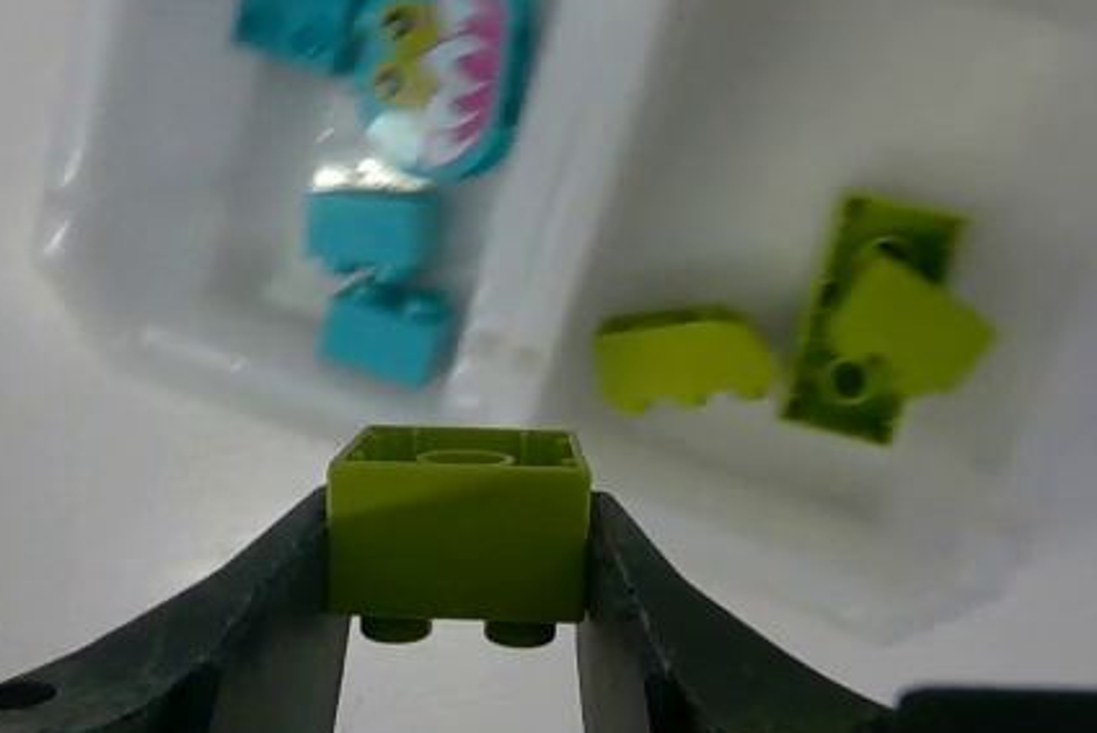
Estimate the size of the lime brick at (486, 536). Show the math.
Actual size ≈ 3.1 cm
Edge pixels: (327, 530), (588, 540)
Apparent size = √((588 − 327)² + (540 − 530)²) = 261 px
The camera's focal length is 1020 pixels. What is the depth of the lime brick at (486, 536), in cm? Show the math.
Distance from the camera = focal length × actual size ÷ apparent size = 1020 × 3.1 ÷ 261 = 12.1 cm
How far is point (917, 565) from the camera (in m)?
0.250
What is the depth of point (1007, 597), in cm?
29.4
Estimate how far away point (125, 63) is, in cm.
24.1
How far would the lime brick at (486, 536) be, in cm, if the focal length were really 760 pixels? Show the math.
Distance from the camera = focal length × actual size ÷ apparent size = 760 × 3.1 ÷ 261 = 9.0 cm
